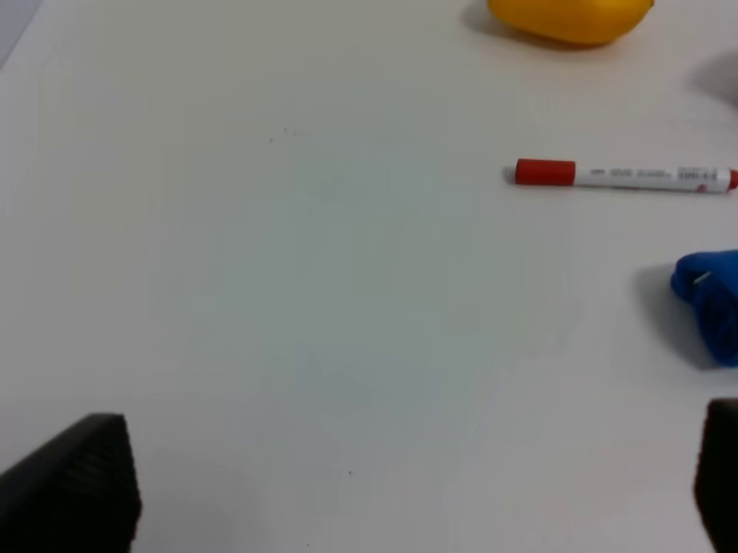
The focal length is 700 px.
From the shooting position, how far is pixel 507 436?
349 millimetres

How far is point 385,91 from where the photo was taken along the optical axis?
1.712 ft

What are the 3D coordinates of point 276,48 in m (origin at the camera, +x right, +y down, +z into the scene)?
(-0.078, -0.182, 0.553)

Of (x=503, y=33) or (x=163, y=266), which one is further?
(x=503, y=33)

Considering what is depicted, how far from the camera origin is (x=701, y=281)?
37.2cm

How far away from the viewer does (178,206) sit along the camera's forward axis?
44.4cm

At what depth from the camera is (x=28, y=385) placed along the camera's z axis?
1.189 feet

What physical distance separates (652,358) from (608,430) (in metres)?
0.053

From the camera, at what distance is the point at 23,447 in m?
0.341

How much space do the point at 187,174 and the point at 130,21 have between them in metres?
0.193

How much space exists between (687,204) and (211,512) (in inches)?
13.48

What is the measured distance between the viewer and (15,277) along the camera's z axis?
16.01 inches

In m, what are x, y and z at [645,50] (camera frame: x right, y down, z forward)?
(0.214, -0.183, 0.560)

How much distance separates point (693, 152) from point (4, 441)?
1.491ft

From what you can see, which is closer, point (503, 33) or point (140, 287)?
point (140, 287)

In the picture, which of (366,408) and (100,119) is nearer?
(366,408)

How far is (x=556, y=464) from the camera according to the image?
0.340 meters

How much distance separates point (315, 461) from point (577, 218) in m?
0.227

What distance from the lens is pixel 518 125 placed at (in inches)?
19.71

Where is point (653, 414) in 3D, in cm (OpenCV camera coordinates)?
(14.1, 6.8, 35.8)

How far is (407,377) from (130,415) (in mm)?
141
